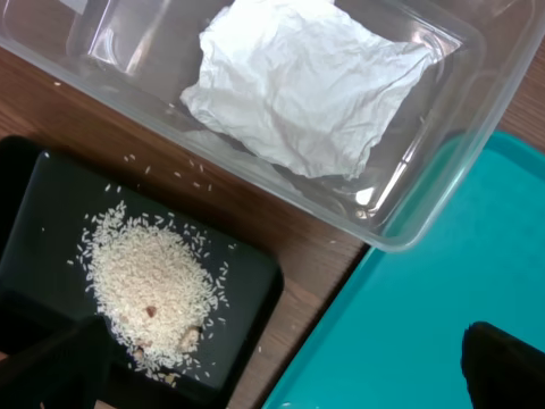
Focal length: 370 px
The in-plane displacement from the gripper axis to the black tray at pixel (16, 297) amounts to 27.2 cm to the left and 17.0 cm down.
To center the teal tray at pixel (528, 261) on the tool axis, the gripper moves 20.9 cm to the right and 11.2 cm down.
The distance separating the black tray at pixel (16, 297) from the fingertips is 38.7 cm.
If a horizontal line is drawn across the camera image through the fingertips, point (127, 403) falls below it.
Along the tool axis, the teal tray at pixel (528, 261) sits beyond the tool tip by 19.6 cm.
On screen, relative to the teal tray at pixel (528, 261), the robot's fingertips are lower.
